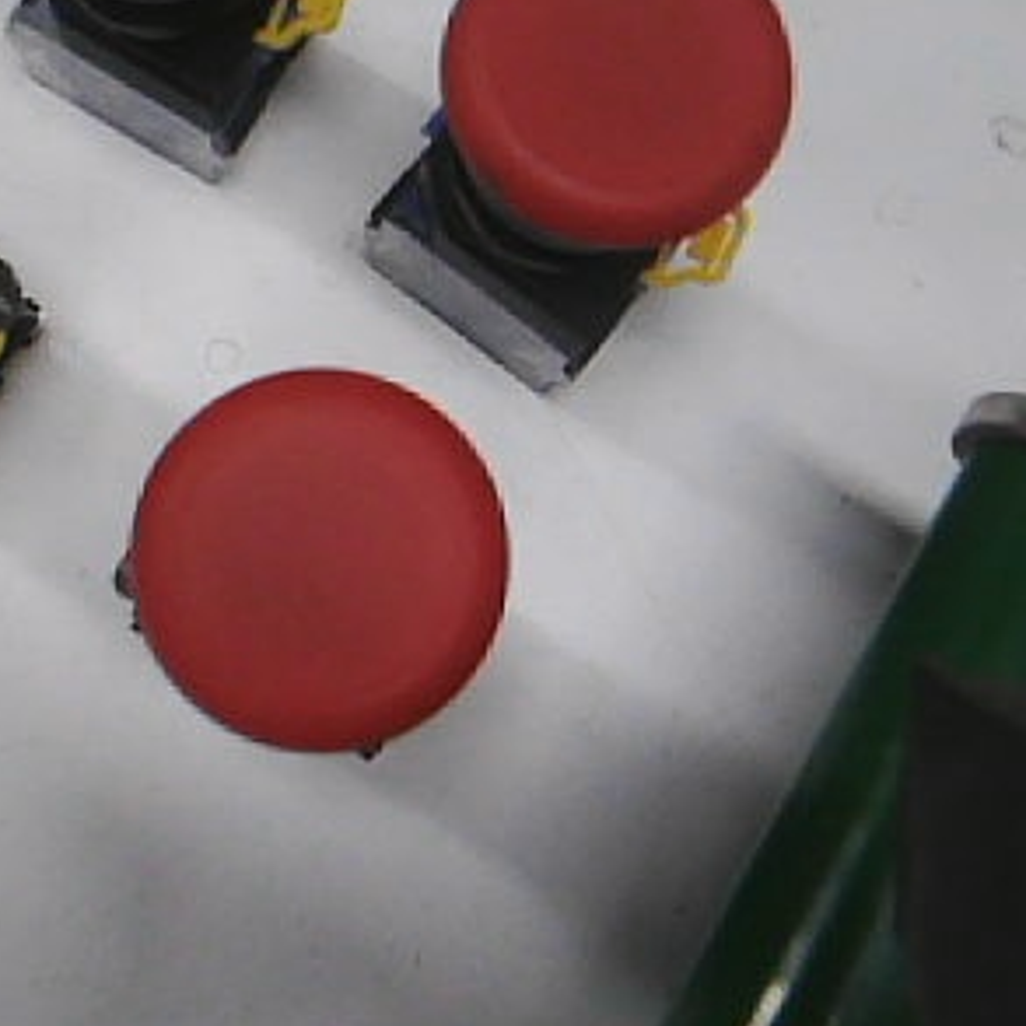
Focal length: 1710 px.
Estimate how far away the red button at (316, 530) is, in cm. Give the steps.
Actual span ~ 3.7 cm
Edge pixels: (316, 372), (316, 747)
Span in the image = 747 - 372 = 375 px
Depth = focal length * actual span / span in the image = 1710 * 3.7 / 375 = 16.9 cm
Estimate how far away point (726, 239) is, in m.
0.22
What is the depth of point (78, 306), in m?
0.25
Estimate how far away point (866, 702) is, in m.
0.18
